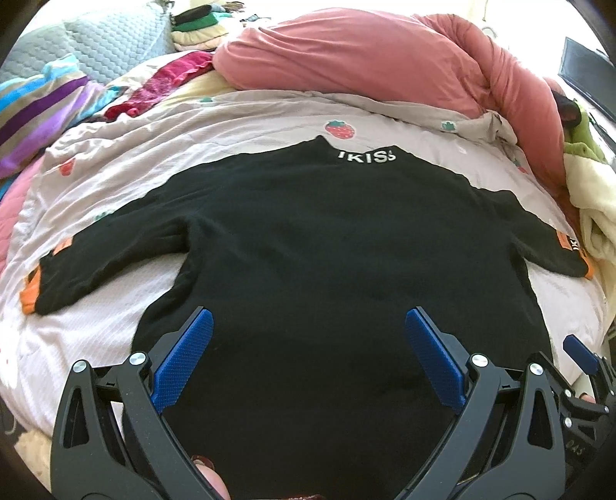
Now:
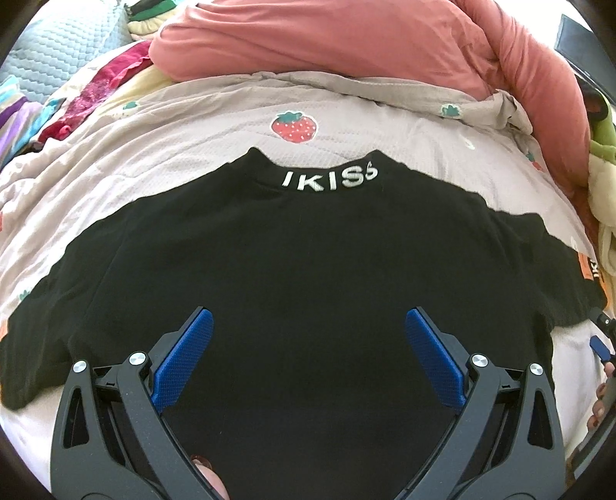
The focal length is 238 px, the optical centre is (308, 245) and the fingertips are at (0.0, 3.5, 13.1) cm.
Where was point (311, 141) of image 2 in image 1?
[352, 138]
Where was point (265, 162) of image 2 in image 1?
[327, 144]
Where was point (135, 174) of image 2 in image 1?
[226, 144]
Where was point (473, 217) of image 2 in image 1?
[459, 187]
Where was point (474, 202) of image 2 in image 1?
[461, 180]
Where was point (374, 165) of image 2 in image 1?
[393, 153]
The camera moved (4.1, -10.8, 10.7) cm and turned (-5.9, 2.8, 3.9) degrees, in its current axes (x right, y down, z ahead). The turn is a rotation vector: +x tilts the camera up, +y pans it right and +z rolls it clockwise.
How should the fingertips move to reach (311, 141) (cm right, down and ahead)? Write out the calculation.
Match in image 1: (352, 138)
Lens distortion: too large to triangulate
Depth by eye ≈ 25.5 cm
Right of the camera ≈ 0.4 cm
Down from the camera ≈ -12.0 cm
From the fingertips = (right, down, depth) - fingertips = (0.4, -12.0, 25.5) - (0.0, 3.5, 13.1) = (0.4, -15.5, 12.4) cm
Between the fingers? no
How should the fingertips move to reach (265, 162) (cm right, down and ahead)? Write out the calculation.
Match in image 1: (327, 144)
Lens distortion: too large to triangulate
Depth by eye ≈ 21.0 cm
Right of the camera ≈ -4.0 cm
Down from the camera ≈ -7.8 cm
From the fingertips = (right, down, depth) - fingertips = (-4.0, -7.8, 21.0) - (0.0, 3.5, 13.1) = (-4.0, -11.3, 7.9) cm
Between the fingers? no
